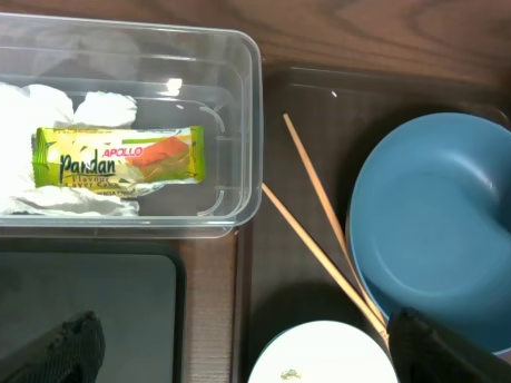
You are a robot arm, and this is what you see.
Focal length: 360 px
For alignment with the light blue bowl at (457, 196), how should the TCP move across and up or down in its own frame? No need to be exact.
right 21 cm, then down 8 cm

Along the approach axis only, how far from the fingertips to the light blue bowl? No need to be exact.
about 25 cm

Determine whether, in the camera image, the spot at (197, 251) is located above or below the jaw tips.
above

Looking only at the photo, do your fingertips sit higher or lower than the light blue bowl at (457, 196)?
lower

